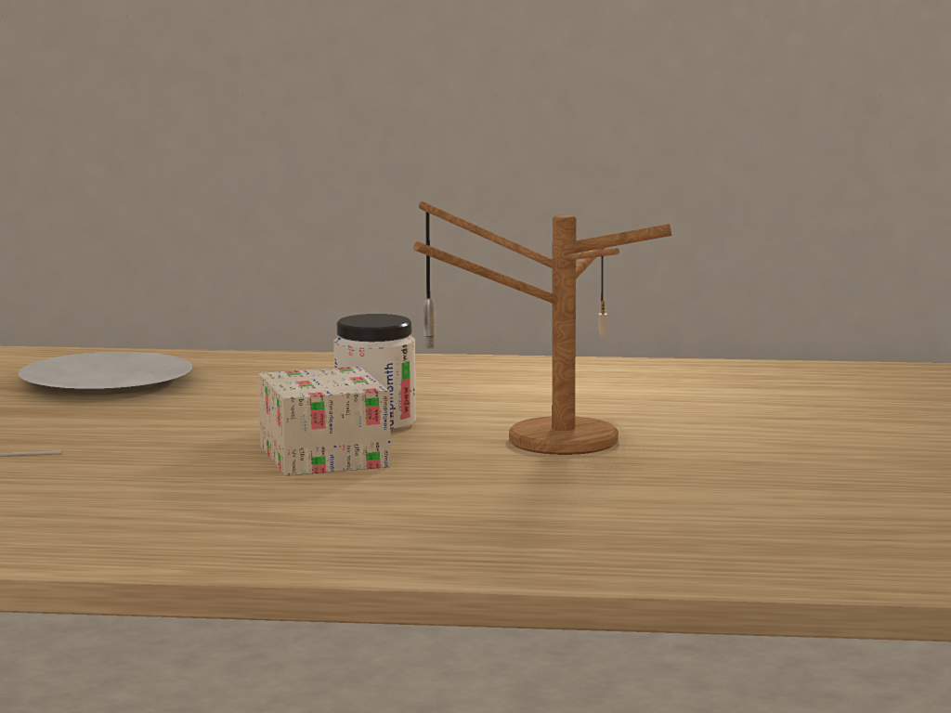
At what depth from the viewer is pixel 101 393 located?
93.36 inches

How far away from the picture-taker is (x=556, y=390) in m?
2.14

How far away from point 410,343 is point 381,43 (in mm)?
3580

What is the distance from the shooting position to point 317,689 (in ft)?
11.23

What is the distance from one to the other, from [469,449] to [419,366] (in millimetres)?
390

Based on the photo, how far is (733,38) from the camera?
5.62 m

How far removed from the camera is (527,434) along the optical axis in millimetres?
2136

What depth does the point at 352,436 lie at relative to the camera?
2051 mm

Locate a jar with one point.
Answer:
(382, 358)

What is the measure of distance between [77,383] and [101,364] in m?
0.09

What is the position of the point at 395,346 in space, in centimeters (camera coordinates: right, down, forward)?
(-8.1, -1.0, 217.9)

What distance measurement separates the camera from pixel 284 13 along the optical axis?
5677 millimetres

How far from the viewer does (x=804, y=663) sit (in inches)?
138.86

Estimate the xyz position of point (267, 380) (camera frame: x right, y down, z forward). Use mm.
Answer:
(-200, 23, 2099)

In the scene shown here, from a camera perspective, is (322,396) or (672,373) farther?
(672,373)

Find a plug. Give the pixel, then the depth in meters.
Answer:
[429, 322], 2.229 meters

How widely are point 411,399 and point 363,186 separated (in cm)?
359.2

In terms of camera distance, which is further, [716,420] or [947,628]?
[716,420]
